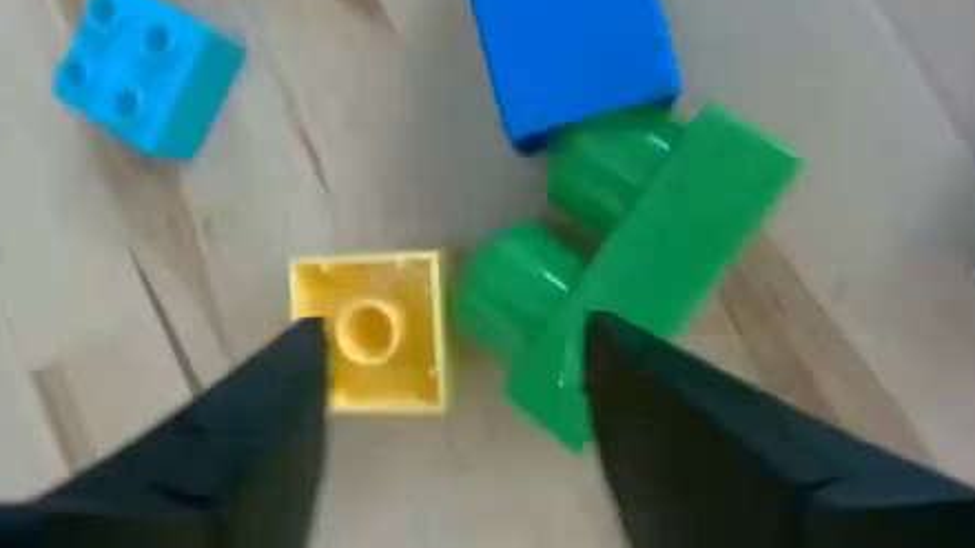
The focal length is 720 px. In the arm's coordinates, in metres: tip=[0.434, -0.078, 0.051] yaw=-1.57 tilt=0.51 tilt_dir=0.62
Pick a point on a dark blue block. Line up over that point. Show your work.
Dark blue block: pixel (575, 38)
Where the gripper would land: (507, 336)
Offset right in the picture ≈ 0.014 m
Offset up in the picture ≈ 0.053 m
Picture right, in the arm's axes = (cos(yaw), sin(yaw)) = (cos(-1.57), sin(-1.57)) = (0.001, -1.000)
Picture up, in the arm's axes = (-sin(yaw), cos(yaw)) = (1.000, 0.001)
Move = offset right × picture right + offset up × picture up = 0.014 × (0.001, -1.000) + 0.053 × (1.000, 0.001) = (0.053, -0.014) m
Goal = tip + move = (0.434, -0.078) + (0.053, -0.014) = (0.487, -0.092) m
Distance to move = √(0.053² + (-0.014)²) = 0.055 m
Lined up before the move (within 0.02 m)? 0.055 ≥ 0.02, so no
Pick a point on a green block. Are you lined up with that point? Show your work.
Green block: pixel (674, 185)
Where the gripper would land: (507, 336)
Offset right in the picture ≈ 0.031 m
Offset up in the picture ≈ 0.027 m
Picture right, in the arm's axes = (cos(yaw), sin(yaw)) = (cos(-1.57), sin(-1.57)) = (0.001, -1.000)
Picture up, in the arm's axes = (-sin(yaw), cos(yaw)) = (1.000, 0.001)
Move = offset right × picture right + offset up × picture up = 0.031 × (0.001, -1.000) + 0.027 × (1.000, 0.001) = (0.027, -0.031) m
Goal = tip + move = (0.434, -0.078) + (0.027, -0.031) = (0.461, -0.109) m
Distance to move = √(0.027² + (-0.031)²) = 0.041 m
Lined up (within 0.02 m)? 0.041 ≥ 0.02, so no
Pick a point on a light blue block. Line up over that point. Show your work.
Light blue block: pixel (147, 74)
Where the gripper would land: (507, 336)
Offset right in the picture ≈ -0.081 m
Offset up in the picture ≈ 0.056 m
Picture right, in the arm's axes = (cos(yaw), sin(yaw)) = (cos(-1.57), sin(-1.57)) = (0.001, -1.000)
Picture up, in the arm's axes = (-sin(yaw), cos(yaw)) = (1.000, 0.001)
Move = offset right × picture right + offset up × picture up = -0.081 × (0.001, -1.000) + 0.056 × (1.000, 0.001) = (0.056, 0.081) m
Goal = tip + move = (0.434, -0.078) + (0.056, 0.081) = (0.490, 0.003) m
Distance to move = √(0.056² + 0.081²) = 0.098 m
Lined up before the move (within 0.02 m)? 0.098 ≥ 0.02, so no
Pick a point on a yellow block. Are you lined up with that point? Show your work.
Yellow block: pixel (373, 291)
Where the gripper would land: (507, 336)
Offset right in the picture ≈ -0.027 m
Offset up in the picture ≈ 0.008 m
Picture right, in the arm's axes = (cos(yaw), sin(yaw)) = (cos(-1.57), sin(-1.57)) = (0.001, -1.000)
Picture up, in the arm's axes = (-sin(yaw), cos(yaw)) = (1.000, 0.001)
Move = offset right × picture right + offset up × picture up = -0.027 × (0.001, -1.000) + 0.008 × (1.000, 0.001) = (0.008, 0.027) m
Goal = tip + move = (0.434, -0.078) + (0.008, 0.027) = (0.442, -0.051) m
Distance to move = √(0.008² + 0.027²) = 0.028 m
Lined up (within 0.02 m)? 0.028 ≥ 0.02, so no
